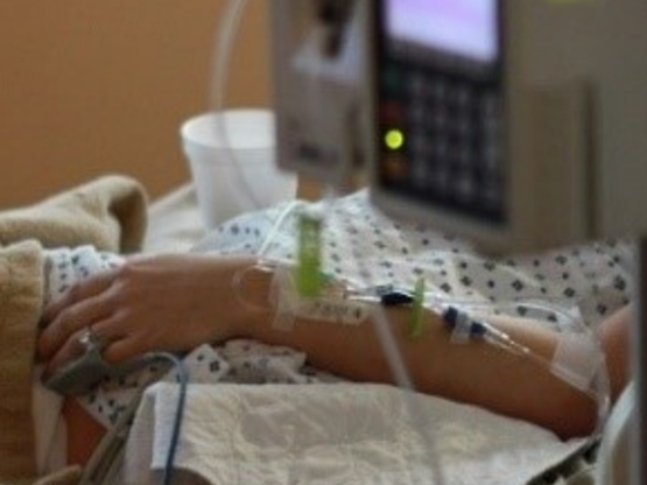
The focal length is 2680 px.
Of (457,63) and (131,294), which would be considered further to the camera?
(131,294)

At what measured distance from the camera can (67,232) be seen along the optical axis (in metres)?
2.60

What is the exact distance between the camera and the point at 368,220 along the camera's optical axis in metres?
2.51

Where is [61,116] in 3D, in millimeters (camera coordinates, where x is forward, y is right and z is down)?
(4463, -435, -210)

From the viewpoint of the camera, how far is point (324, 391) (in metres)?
2.22

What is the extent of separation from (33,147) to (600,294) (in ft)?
7.19

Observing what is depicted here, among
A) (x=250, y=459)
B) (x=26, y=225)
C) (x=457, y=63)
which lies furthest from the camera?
(x=26, y=225)

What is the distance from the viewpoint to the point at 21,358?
2.29m

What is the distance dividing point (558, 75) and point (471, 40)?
0.05 m

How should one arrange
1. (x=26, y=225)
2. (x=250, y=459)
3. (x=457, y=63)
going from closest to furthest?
(x=457, y=63), (x=250, y=459), (x=26, y=225)

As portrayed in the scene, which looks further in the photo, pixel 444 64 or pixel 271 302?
pixel 271 302

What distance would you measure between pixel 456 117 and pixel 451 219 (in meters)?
0.05

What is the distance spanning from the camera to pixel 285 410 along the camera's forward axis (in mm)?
2202

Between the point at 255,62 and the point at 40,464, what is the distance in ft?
7.43

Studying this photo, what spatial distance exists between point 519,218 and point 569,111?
0.06 m

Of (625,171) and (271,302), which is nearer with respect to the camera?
(625,171)

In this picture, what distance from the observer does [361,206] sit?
2.53 metres

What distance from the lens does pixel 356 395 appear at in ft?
7.30

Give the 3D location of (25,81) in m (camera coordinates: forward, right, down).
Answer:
(4.44, -0.49, -0.27)

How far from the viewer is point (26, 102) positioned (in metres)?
4.46

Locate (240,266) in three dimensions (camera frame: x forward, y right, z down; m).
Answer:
(2.33, -0.07, 0.02)

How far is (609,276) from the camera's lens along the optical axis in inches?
95.6

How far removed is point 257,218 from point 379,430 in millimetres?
445
